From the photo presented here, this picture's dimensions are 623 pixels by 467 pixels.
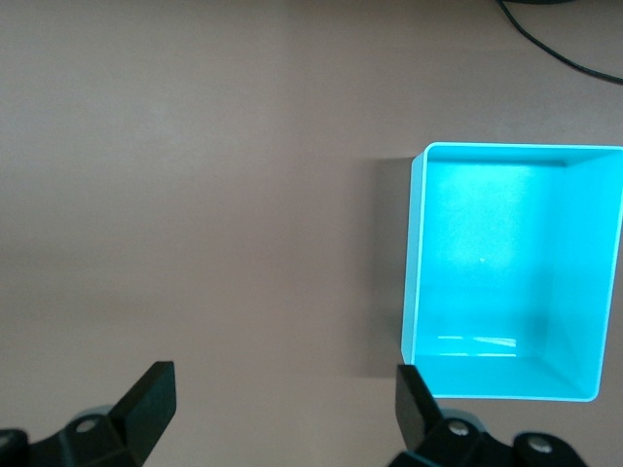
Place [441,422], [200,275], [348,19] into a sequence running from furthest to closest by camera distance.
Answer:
[200,275]
[348,19]
[441,422]

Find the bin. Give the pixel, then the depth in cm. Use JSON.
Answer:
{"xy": [415, 302], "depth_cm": 46.6}

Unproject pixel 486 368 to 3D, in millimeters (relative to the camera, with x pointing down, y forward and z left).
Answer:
(192, 539, -248)

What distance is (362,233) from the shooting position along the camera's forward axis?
55.7cm

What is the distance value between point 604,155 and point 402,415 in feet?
1.574

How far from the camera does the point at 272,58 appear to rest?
0.527m

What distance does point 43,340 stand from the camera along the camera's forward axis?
59.1 cm

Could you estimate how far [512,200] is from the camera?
1.782 ft

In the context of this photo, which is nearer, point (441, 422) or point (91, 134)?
point (441, 422)

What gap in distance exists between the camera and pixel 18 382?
602 mm

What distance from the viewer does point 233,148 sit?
545 mm

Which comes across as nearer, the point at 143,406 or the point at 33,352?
the point at 143,406

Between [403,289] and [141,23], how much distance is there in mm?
537

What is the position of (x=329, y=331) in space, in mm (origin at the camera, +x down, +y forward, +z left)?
(148, 579, -24)

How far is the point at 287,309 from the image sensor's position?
575mm

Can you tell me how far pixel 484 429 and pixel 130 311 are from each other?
1.924 ft

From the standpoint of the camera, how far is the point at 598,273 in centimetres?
46.6

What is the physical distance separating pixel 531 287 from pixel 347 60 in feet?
1.402
